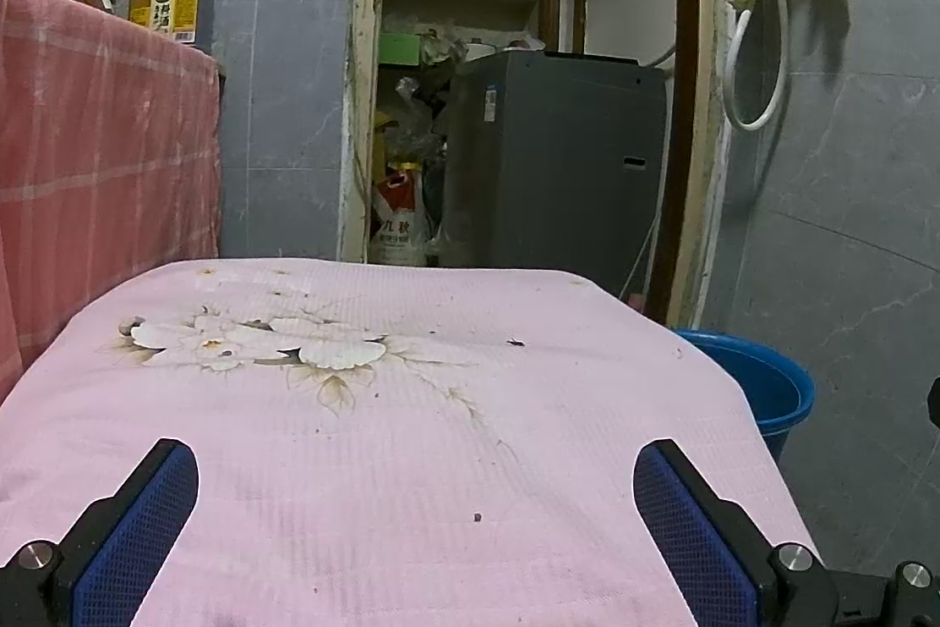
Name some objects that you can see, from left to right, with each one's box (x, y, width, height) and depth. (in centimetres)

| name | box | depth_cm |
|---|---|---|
| green box | [379, 32, 41, 35] | 184.0 |
| gray refrigerator | [439, 51, 229, 243] | 125.4 |
| blue plastic bucket | [676, 329, 139, 131] | 49.0 |

